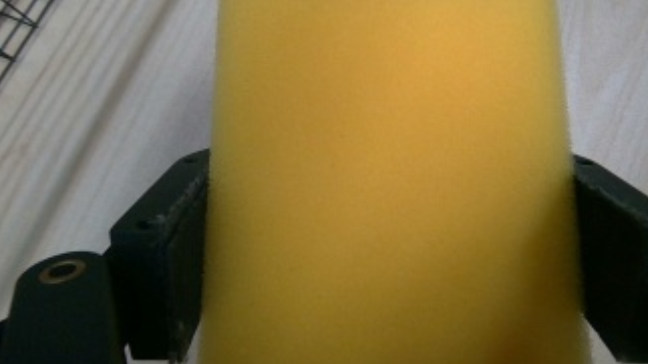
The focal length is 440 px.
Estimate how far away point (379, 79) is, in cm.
8.0
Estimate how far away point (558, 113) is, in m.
0.082
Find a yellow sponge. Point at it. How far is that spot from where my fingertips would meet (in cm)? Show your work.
Where the fingertips would meet: pixel (381, 169), depth ≈ 11.2 cm
Yellow sponge: pixel (393, 274), depth ≈ 7.6 cm
Ahead = object depth - fingertip depth = 7.6 - 11.2 = -3.6 cm
Right of the fingertips ≈ -0.1 cm
Down from the fingertips ≈ 1.6 cm
Straight-line distance = √(ahead² + right² + down²) = √((-3.6)² + (-0.1)² + 1.6²) = 3.9 cm
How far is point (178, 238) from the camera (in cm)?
6.9
